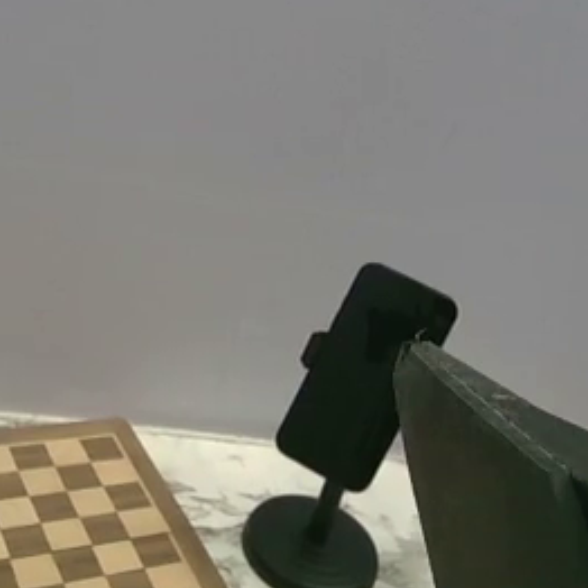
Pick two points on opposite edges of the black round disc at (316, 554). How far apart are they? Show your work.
Actual size ≈ 10.6 cm
Endpoints: (247, 525), (374, 578)
Size in pixels = √((374 − 247)² + (578 − 525)²) = 138 px
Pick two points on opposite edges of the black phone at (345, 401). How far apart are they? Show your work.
Actual size ≈ 14.4 cm
Endpoints: (311, 468), (409, 279)
Size in pixels = √((409 − 311)² + (468 − 279)²) = 213 px
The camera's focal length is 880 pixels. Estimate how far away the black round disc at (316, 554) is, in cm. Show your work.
Depth = focal length × actual size / size in pixels = 880 × 10.6 / 138 = 67.6 cm
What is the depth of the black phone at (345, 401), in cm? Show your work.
Depth = focal length × actual size / size in pixels = 880 × 14.4 / 213 = 59.5 cm
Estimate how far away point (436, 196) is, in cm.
75.5
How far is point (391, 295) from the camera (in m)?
0.581
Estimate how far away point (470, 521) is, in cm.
11.3
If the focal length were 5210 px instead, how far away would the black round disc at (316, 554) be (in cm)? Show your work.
Depth = focal length × actual size / size in pixels = 5210 × 10.6 / 138 = 400.2 cm
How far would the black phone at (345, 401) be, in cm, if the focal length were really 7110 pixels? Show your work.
Depth = focal length × actual size / size in pixels = 7110 × 14.4 / 213 = 480.7 cm
